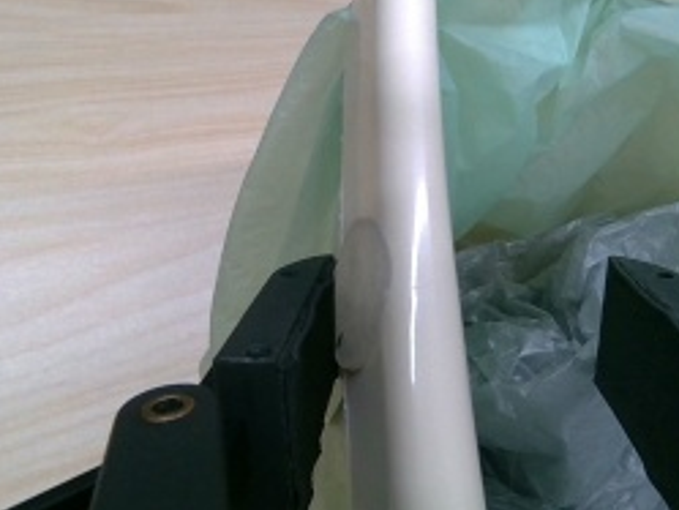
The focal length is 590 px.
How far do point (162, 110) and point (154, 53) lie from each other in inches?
1.20

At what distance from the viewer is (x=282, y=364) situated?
0.235 ft

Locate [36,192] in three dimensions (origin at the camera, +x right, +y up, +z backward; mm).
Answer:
(-104, 22, -224)

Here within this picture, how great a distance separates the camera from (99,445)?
0.188 m

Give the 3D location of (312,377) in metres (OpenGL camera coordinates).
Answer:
(-0.003, -0.016, -0.080)

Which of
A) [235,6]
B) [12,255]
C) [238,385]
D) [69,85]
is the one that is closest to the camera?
[238,385]

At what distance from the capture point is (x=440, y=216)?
8.5 cm

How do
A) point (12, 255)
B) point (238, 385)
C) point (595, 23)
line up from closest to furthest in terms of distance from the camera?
point (238, 385)
point (595, 23)
point (12, 255)

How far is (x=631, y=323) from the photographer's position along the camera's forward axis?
0.088 m

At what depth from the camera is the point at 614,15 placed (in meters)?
0.159

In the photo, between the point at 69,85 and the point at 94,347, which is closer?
the point at 94,347

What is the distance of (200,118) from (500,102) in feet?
0.428

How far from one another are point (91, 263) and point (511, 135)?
14.6 cm

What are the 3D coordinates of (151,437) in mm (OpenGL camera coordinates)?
(-19, -19, -64)

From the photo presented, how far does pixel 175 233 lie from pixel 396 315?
161 millimetres

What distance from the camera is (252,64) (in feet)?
0.883

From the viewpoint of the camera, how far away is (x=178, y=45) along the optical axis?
26.7 centimetres

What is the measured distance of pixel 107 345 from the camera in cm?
20.2

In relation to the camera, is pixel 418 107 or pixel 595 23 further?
pixel 595 23

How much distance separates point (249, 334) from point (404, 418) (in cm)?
2.3

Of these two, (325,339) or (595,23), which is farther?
(595,23)

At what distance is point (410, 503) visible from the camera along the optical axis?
0.221 feet
